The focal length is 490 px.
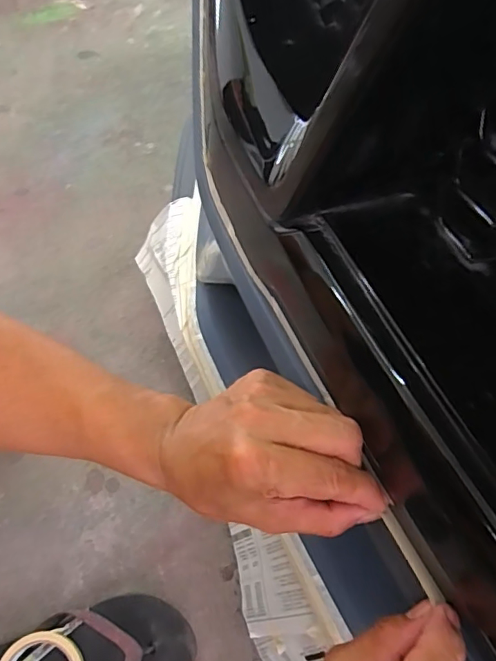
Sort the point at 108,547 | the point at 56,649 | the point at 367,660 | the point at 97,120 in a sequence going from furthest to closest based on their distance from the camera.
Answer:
the point at 97,120
the point at 108,547
the point at 56,649
the point at 367,660

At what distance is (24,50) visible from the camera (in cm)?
109.5

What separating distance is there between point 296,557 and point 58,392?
0.916 feet

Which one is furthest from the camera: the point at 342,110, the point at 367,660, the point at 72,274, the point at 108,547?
the point at 72,274

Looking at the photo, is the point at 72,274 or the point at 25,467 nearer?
the point at 25,467

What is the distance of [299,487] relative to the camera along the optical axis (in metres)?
0.244

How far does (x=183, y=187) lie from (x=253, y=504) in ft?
1.649

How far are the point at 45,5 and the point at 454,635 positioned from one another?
152.1 cm

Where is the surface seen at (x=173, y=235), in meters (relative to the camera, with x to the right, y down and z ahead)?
(-0.101, -0.120, 0.643)

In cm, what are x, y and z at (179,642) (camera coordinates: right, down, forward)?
(-8.1, 36.5, 53.8)

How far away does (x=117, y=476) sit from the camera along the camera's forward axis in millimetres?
649

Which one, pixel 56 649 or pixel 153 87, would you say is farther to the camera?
pixel 153 87

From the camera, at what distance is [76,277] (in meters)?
0.826

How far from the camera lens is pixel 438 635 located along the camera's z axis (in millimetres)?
234

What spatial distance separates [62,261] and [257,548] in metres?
0.581

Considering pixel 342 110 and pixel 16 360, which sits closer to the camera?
pixel 342 110

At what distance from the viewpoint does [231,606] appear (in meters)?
0.583

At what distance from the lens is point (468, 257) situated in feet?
0.852

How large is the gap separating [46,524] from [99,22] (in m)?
1.181

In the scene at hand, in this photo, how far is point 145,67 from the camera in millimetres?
1148

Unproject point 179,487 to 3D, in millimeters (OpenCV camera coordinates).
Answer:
(-42, 94, 281)

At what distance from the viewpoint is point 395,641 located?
246mm

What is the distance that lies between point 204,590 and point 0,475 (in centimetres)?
31.2
